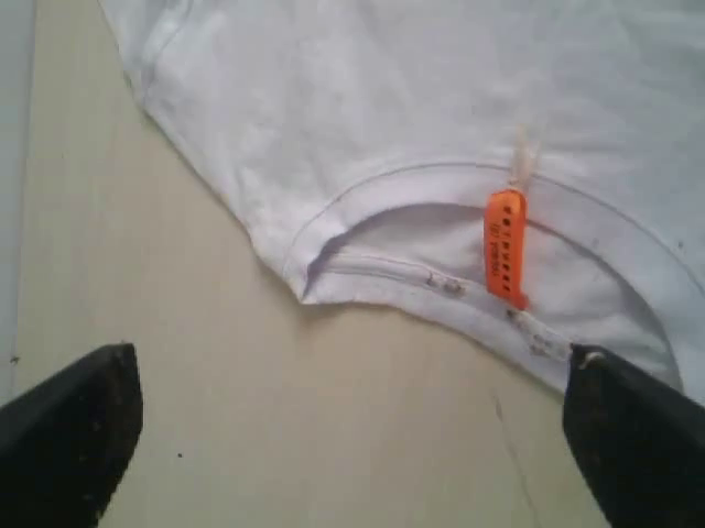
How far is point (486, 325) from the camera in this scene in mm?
240

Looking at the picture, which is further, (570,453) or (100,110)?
(100,110)

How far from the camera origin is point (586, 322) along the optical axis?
0.709 ft

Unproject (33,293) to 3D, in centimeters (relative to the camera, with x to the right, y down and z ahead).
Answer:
(-25.4, 4.3, 44.0)

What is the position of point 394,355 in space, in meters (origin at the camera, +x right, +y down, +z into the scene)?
(0.022, 0.057, 0.268)

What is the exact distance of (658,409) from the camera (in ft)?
0.291

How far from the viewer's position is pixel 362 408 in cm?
28.3

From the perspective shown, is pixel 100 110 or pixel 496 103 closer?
pixel 496 103

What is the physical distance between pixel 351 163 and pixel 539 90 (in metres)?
0.091

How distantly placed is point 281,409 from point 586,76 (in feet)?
0.761

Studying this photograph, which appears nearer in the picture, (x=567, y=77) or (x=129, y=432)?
(x=129, y=432)

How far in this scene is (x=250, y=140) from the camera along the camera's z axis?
11.65 inches

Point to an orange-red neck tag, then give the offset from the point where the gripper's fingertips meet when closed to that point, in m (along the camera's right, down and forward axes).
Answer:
(506, 248), offset (0.060, -0.029, 0.096)

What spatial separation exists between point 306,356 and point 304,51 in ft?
0.526

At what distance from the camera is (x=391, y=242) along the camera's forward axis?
0.259 meters

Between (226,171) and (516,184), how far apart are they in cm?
16.4

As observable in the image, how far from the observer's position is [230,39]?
29.4 centimetres

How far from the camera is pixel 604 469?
10.4cm
